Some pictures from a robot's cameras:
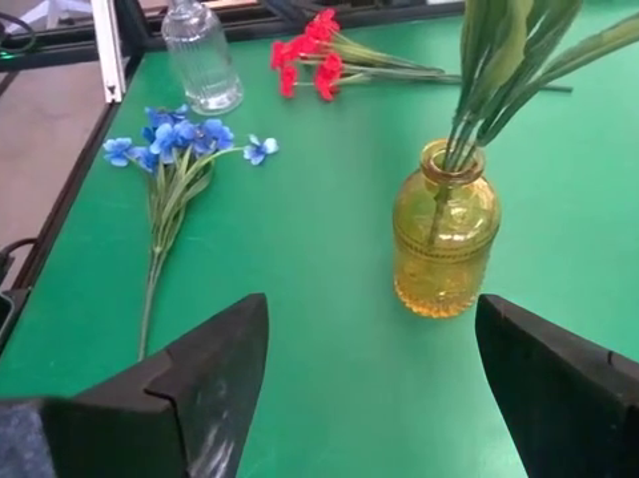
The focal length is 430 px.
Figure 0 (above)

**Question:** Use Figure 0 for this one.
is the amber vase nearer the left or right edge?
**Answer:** right

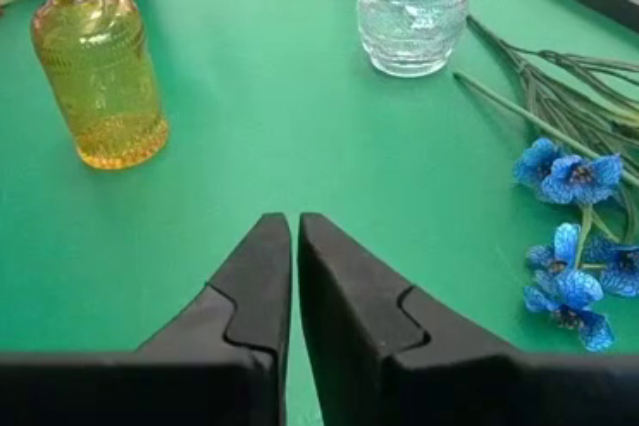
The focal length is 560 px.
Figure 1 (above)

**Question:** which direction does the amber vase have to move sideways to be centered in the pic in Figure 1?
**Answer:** right

